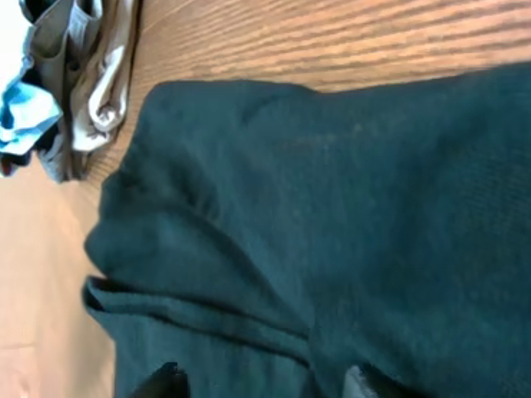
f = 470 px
Q1. Would a rule saying the gripper must be to the left of the light blue tee near column 27, row 110, in the camera's view, be satisfied?
A1. no

Q2. From the camera's own point of view, is the black garment near column 455, row 205 toward its right or left?
A2. right

